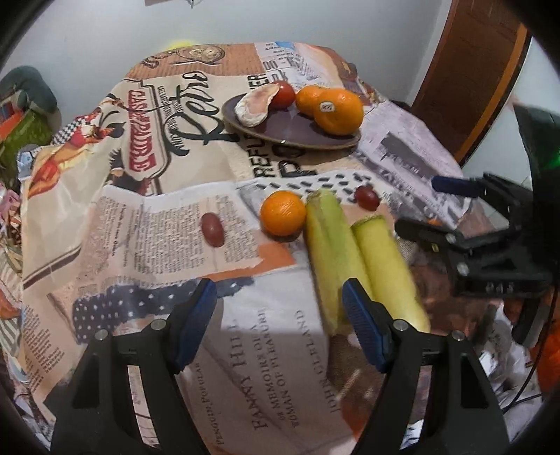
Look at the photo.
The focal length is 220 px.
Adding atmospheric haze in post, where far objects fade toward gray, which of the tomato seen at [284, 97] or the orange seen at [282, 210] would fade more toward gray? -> the tomato
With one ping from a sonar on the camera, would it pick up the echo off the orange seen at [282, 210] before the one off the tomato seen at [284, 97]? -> yes
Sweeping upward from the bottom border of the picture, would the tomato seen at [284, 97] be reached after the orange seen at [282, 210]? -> yes
